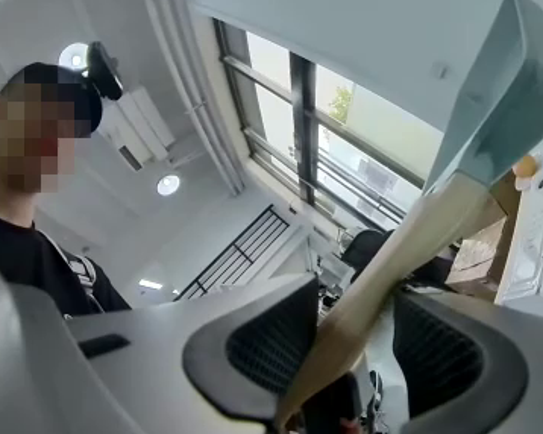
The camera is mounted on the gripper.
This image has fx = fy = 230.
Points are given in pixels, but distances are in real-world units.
**How far is pixel column 364, row 15 located from pixel column 210, row 213?**
Straight line: 21.1 ft.

**How far from the camera would you say pixel column 399, row 135 is?**
5.9 ft from the camera.

**ok so pixel column 210, row 213 and pixel column 307, row 90, which one is further away from the camera in this shot**
pixel column 210, row 213

